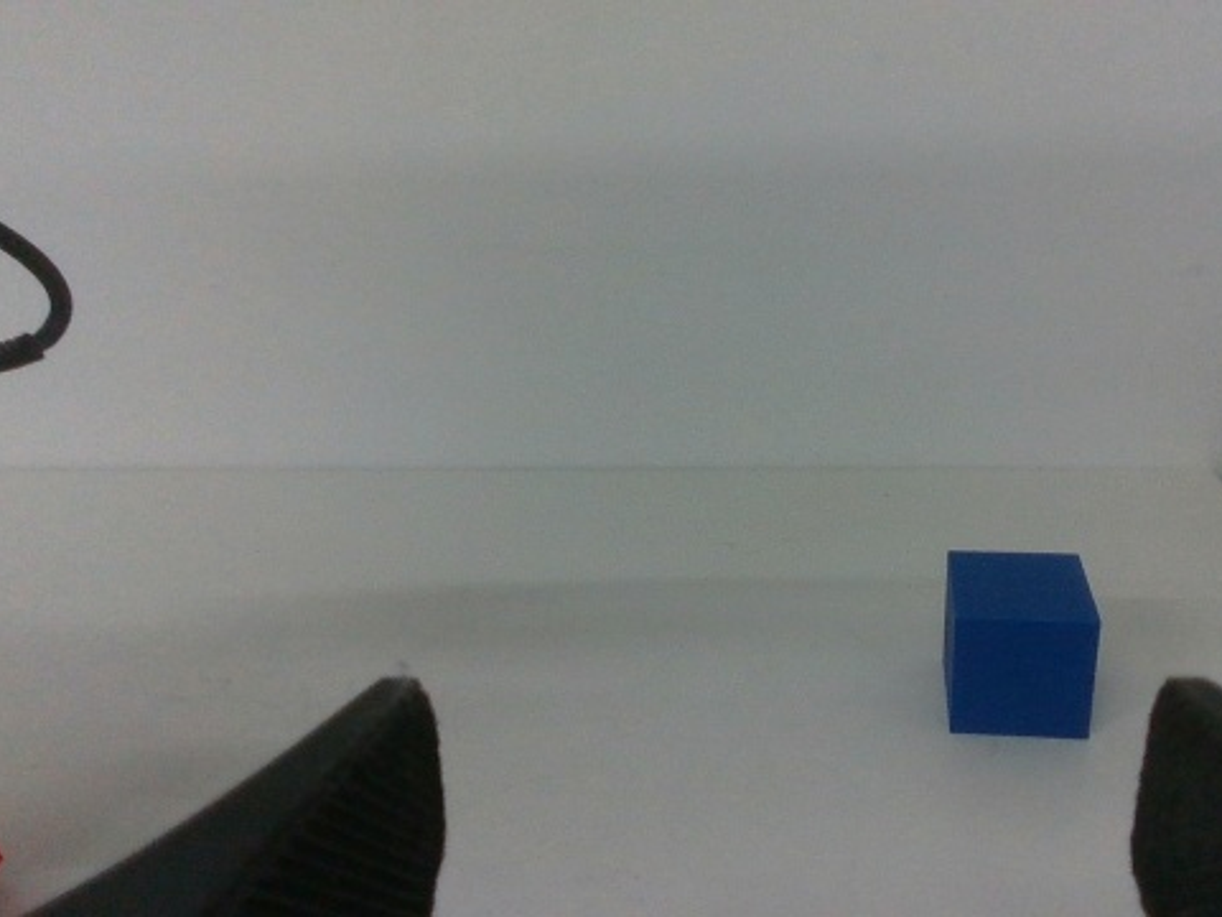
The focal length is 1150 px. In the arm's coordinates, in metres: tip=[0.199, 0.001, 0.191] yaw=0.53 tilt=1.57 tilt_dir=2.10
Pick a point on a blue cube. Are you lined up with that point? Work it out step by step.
Blue cube: pixel (1019, 607)
Where the gripper would land if lowered vertically: below the image
Gap right in the image: about 0.094 m
Gap up in the image: about 0.273 m
Image right, in the arm's axes = (cos(yaw), sin(yaw)) = (cos(0.53), sin(0.53)) = (0.863, 0.506)
Image up, in the arm's axes = (-sin(yaw), cos(yaw)) = (-0.506, 0.863)
Move = gap right * image right + gap up * image up = 0.094 * (0.863, 0.506) + 0.273 * (-0.506, 0.863) = (-0.057, 0.283) m
Goal = tip + move = (0.199, 0.001) + (-0.057, 0.283) = (0.142, 0.284) m
Length of the move = sqrt((-0.057)^2 + 0.283^2) = 0.289 m
Lined up (within 0.02 m)? 0.289 >= 0.02, so no
